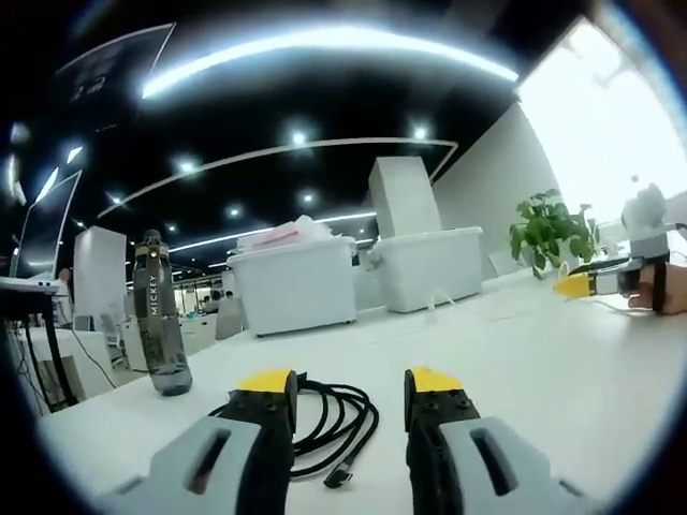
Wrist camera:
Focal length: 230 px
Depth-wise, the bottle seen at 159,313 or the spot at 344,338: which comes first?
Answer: bottle seen at 159,313
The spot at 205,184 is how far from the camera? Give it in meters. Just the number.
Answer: 3.11
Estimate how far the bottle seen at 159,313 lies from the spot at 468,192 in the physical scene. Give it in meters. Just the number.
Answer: 3.98
